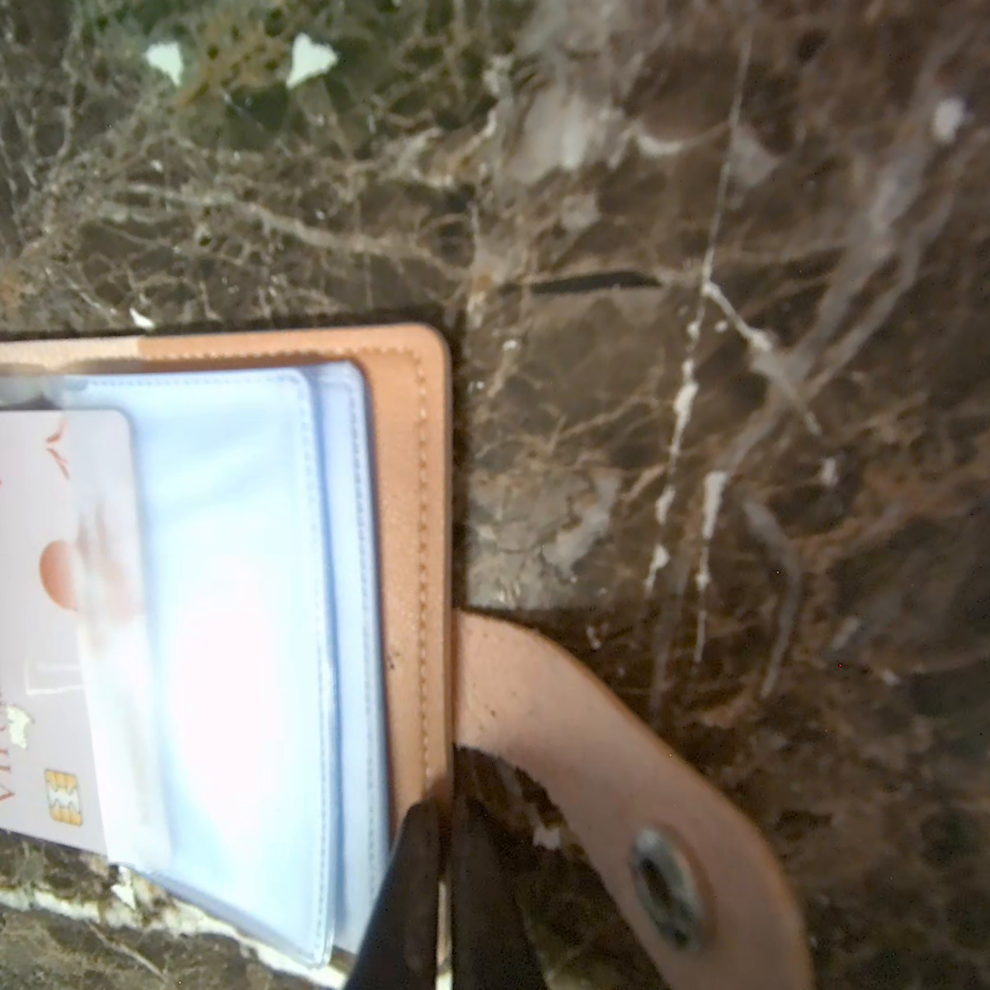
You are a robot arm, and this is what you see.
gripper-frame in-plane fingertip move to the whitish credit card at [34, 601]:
80mm to the left, 24mm up
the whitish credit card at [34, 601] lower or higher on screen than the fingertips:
higher
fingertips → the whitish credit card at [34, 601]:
89mm
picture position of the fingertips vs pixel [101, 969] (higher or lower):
higher
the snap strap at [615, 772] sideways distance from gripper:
27mm to the right
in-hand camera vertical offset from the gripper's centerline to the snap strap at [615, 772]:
18mm up
